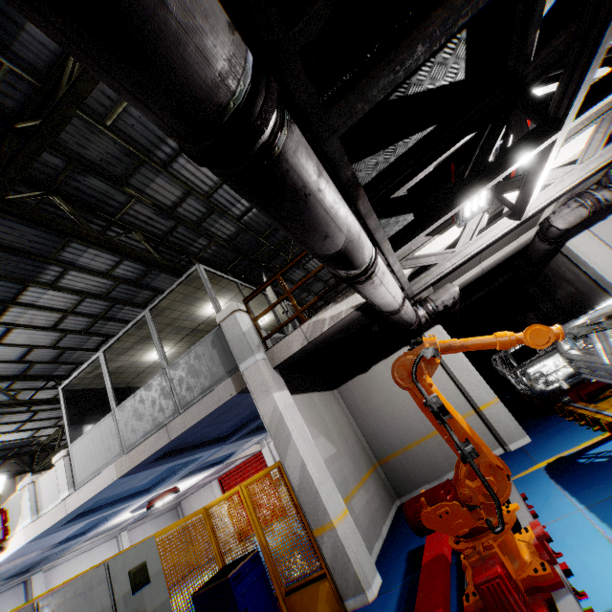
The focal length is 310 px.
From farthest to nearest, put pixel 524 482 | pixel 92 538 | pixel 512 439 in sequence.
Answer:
pixel 92 538
pixel 512 439
pixel 524 482

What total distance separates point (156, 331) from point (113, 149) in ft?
13.8

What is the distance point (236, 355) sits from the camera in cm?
620

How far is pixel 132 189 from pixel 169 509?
20.7 m

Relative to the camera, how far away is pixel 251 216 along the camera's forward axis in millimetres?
10055

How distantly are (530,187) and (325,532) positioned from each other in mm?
5830

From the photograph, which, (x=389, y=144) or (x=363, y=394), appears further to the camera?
(x=363, y=394)

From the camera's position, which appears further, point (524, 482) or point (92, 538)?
point (92, 538)

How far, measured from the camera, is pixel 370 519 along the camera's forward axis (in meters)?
6.31

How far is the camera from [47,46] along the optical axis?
16.0ft

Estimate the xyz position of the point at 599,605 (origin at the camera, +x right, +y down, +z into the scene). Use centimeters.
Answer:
(237, 242, 247)

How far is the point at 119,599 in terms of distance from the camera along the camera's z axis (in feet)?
11.7

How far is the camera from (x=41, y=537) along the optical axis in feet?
28.3

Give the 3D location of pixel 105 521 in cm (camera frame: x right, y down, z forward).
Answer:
(-783, 843, 1196)

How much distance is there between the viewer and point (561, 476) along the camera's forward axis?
469 centimetres

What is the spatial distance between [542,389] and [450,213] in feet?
22.9

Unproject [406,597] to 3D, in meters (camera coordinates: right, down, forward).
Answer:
(1.32, 3.82, 4.01)

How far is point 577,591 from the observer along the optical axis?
2654mm

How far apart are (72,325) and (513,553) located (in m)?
12.2

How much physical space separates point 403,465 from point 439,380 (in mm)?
2423

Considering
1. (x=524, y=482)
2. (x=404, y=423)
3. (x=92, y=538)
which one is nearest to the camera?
(x=524, y=482)

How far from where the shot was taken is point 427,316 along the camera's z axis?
6863 millimetres
